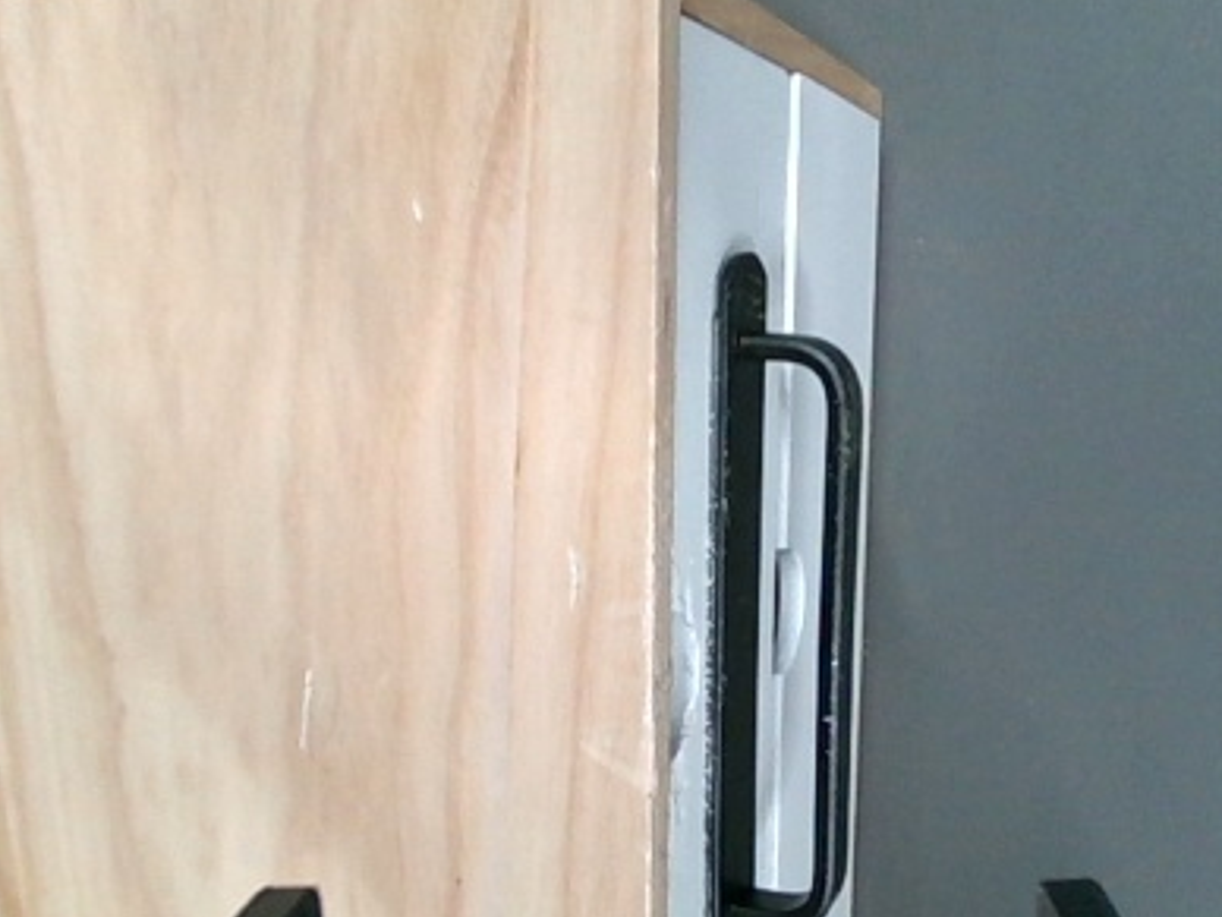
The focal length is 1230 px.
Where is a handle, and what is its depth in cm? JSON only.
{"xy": [741, 905], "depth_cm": 34.5}
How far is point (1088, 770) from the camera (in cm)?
47.1
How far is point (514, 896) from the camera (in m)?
0.309
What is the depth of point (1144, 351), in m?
0.442
